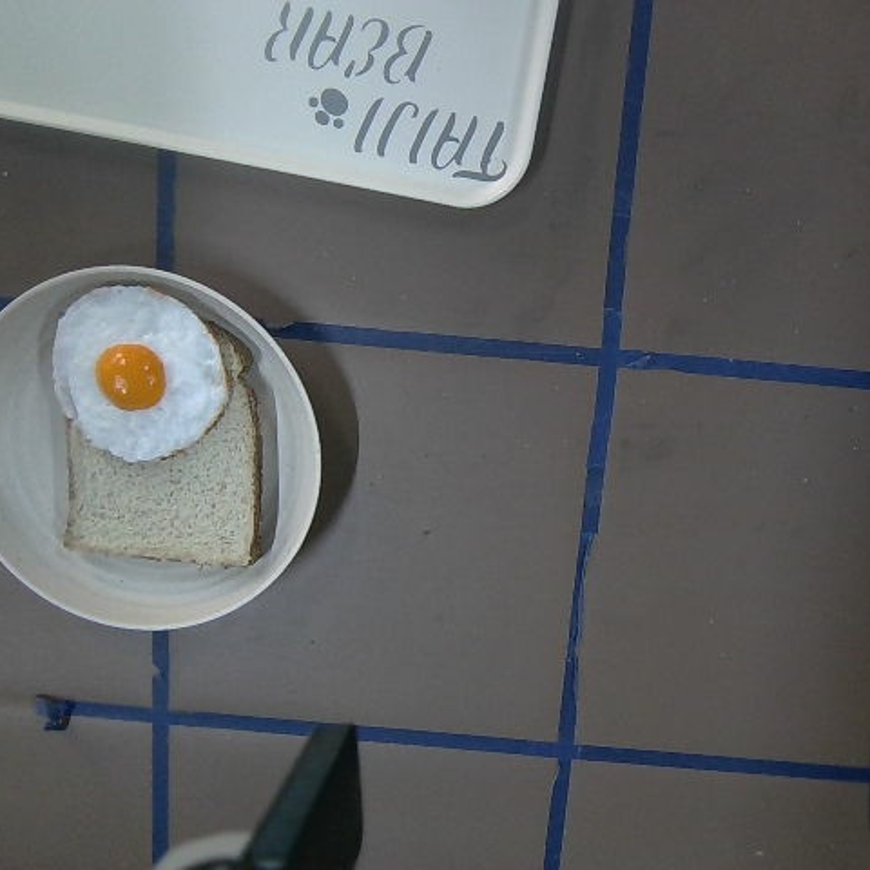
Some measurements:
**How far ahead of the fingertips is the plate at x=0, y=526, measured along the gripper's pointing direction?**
30.2 cm

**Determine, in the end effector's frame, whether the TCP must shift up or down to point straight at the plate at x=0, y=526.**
down

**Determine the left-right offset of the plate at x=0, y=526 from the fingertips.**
31.5 cm to the left

